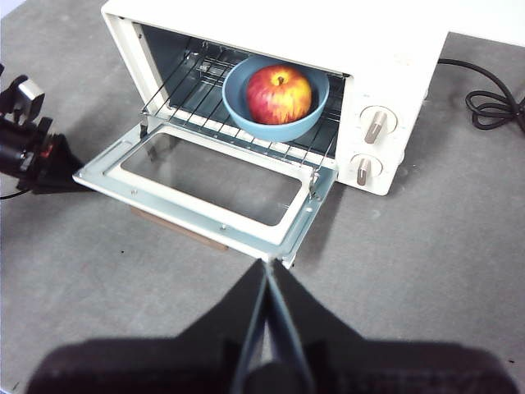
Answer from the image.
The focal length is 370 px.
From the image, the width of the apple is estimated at 0.072 metres.
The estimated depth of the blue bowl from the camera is 0.430 metres.
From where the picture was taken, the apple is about 0.396 metres away.
